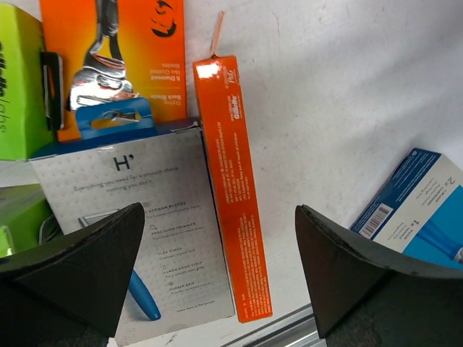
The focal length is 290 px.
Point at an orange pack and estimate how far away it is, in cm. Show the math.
Position in the image: (121, 48)
Edges: (62, 70), (185, 65)
Size in the image = sqrt((185 - 62)^2 + (70 - 65)^2) = 123 px
Real size ≈ 8.9 cm
Distance from the camera = focal length * real size / size in the image = 290 * 8.9 / 123 = 21.0 cm
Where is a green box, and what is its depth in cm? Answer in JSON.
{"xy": [24, 133], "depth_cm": 18.6}
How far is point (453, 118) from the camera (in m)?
0.302
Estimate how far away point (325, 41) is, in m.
0.259
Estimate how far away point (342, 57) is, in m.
0.266
